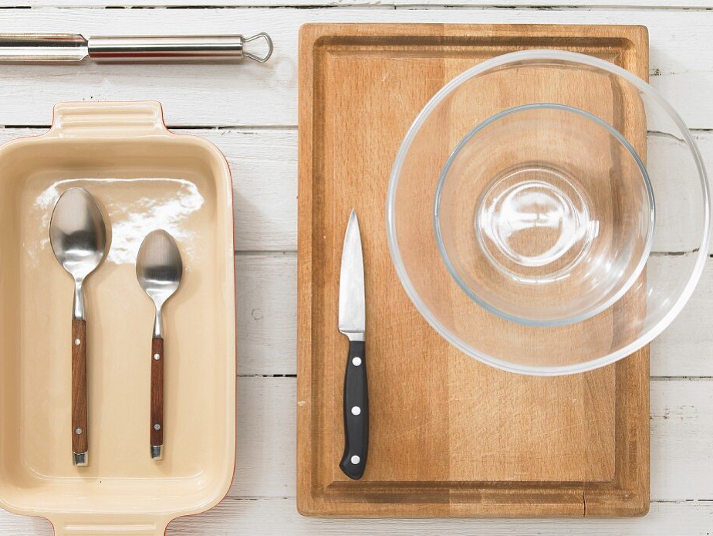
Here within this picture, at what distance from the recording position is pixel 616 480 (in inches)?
24.2

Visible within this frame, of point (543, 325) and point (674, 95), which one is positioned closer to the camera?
point (543, 325)

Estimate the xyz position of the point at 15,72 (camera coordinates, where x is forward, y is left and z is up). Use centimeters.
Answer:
(61, 33, 19)

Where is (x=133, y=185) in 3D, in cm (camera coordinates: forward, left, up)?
(60, 21, 8)

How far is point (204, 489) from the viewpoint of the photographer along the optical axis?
22.8 inches

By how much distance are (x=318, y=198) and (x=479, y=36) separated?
21 centimetres

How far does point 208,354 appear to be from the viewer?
596mm

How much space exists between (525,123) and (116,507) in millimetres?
483

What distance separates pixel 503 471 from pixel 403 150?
1.01 ft

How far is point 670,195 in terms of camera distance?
543 mm

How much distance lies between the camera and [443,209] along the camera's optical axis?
52 cm

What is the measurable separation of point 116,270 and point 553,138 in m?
0.41

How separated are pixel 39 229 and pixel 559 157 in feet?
1.54

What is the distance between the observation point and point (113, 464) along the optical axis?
60 cm

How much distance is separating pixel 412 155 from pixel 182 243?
0.23 m

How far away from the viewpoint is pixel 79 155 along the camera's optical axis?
1.90 feet

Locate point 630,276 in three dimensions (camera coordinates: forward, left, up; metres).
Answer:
(0.54, -0.23, -0.01)

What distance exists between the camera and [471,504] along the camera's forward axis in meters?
0.61

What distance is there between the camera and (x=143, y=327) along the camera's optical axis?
23.5 inches
